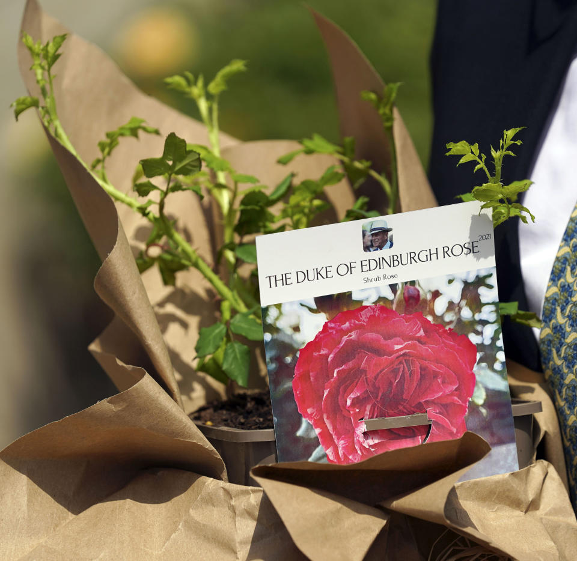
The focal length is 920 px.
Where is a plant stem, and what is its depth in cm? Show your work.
Position in the image: (393, 173)
Edges: (391, 125), (393, 212)
Size in the image = sqrt((393 - 391)^2 + (212 - 125)^2) = 87 px
Actual size ≈ 5.7 cm
Distance from the camera = focal length * actual size / size in the image = 920 * 5.7 / 87 = 60.3 cm
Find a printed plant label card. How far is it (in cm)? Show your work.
Position in the image: (386, 336)
Edges: (295, 230), (499, 473)
Size in the image = sqrt((499 - 295)^2 + (473 - 230)^2) = 317 px
Actual size ≈ 17.1 cm
Distance from the camera = focal length * actual size / size in the image = 920 * 17.1 / 317 = 49.6 cm
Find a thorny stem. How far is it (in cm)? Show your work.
Position in the image: (136, 205)
Edges: (36, 72), (244, 310)
Size in the image = sqrt((244 - 36)^2 + (310 - 72)^2) = 316 px
Actual size ≈ 20.0 cm
Distance from the camera = focal length * actual size / size in the image = 920 * 20.0 / 316 = 58.2 cm
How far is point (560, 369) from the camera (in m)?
0.527
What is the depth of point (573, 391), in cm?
51.7
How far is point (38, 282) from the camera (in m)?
0.775
